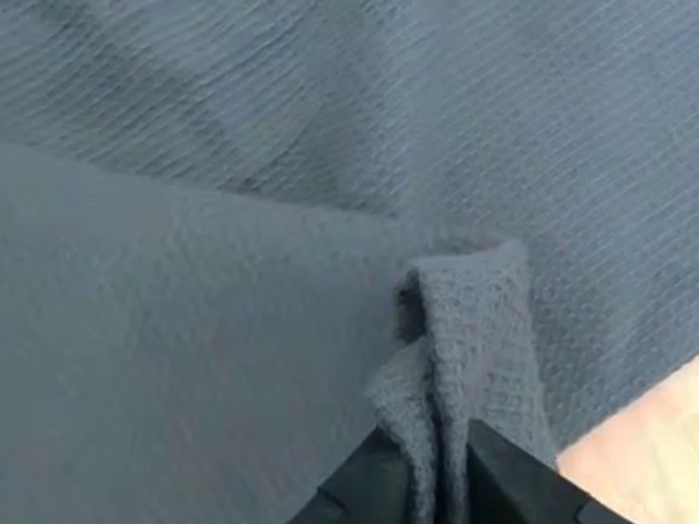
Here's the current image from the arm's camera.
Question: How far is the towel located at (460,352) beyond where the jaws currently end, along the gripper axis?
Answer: 1.2 centimeters

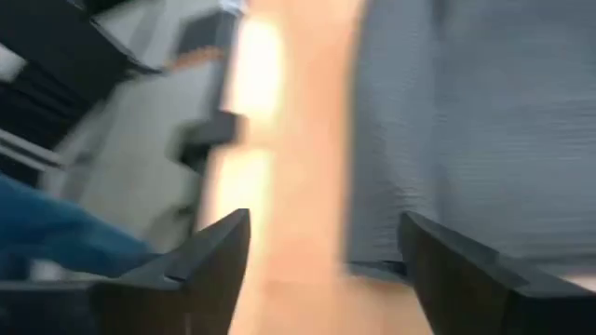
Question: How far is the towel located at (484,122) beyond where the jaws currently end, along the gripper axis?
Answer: 6.4 centimeters

